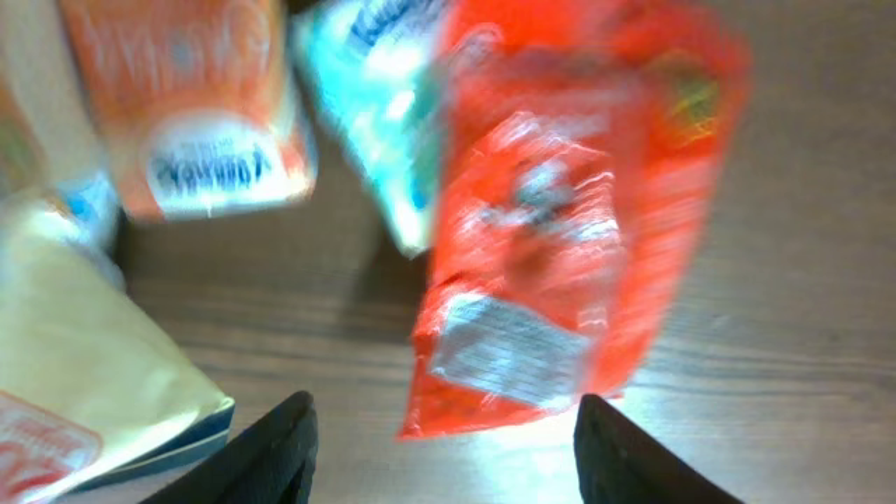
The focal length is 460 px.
The up/down offset of the packet near (182, 60) from the tool axis, in the end effector's frame, is 7 cm up.
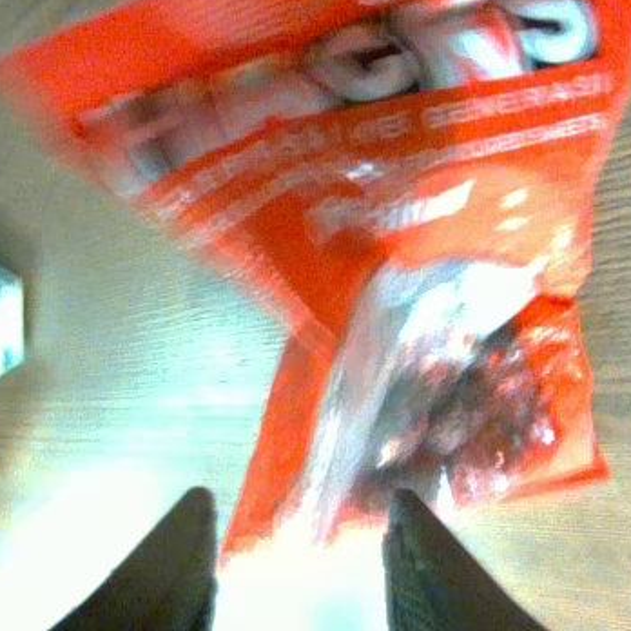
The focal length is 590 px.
The up/down offset of the packet near (352, 129) from the tool axis, in the end effector's frame, is 5 cm up.
